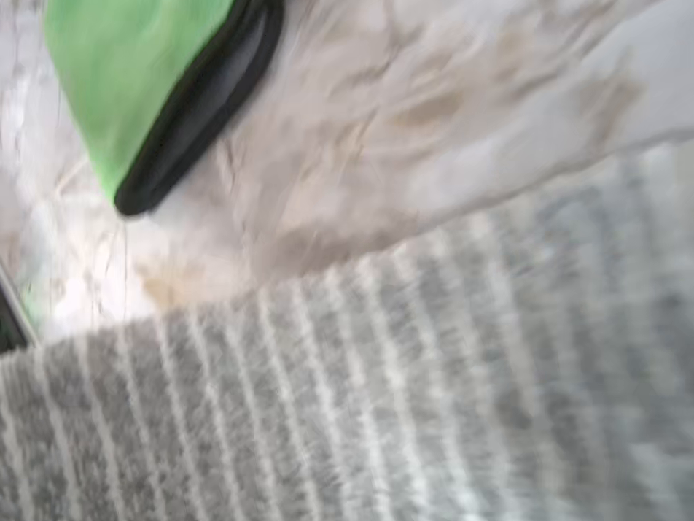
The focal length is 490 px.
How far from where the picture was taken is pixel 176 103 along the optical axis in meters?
0.24

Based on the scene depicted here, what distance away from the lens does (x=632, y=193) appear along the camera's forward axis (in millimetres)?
144

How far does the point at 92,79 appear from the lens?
0.27 m

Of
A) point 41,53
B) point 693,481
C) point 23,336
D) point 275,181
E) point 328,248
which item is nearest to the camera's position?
point 693,481

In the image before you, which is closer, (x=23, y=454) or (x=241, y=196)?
(x=23, y=454)

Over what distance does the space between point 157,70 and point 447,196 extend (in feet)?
0.53

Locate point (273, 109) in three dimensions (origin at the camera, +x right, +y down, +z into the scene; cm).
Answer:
(-3.5, -6.4, 22.7)

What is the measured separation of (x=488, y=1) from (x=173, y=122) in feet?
0.49

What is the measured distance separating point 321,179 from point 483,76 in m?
0.07

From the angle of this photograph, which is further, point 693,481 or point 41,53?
point 41,53

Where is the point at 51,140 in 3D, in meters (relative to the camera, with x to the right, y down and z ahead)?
(-0.216, -0.081, 0.339)

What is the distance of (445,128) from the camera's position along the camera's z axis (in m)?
0.18

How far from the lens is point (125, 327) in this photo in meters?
0.15

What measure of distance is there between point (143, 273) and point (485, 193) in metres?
0.19

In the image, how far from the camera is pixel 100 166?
260 millimetres

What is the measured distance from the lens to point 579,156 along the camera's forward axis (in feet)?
0.52

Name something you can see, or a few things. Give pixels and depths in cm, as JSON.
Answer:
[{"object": "striped cloth", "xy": [358, 404], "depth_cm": 15.7}]

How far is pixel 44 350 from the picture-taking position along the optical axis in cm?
14.6
